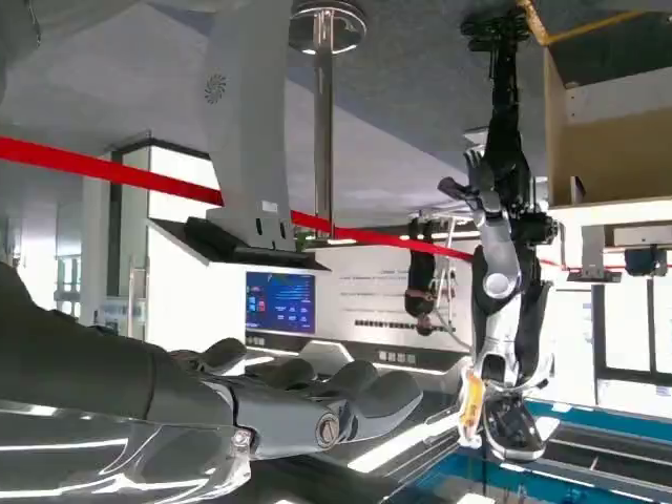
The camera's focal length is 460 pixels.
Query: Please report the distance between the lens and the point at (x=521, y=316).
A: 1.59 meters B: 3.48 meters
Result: A: 1.59 meters
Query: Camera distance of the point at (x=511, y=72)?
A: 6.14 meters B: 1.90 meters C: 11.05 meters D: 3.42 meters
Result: B: 1.90 meters
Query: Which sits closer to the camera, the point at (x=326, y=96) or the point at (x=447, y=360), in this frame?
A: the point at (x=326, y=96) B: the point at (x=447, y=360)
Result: A: the point at (x=326, y=96)
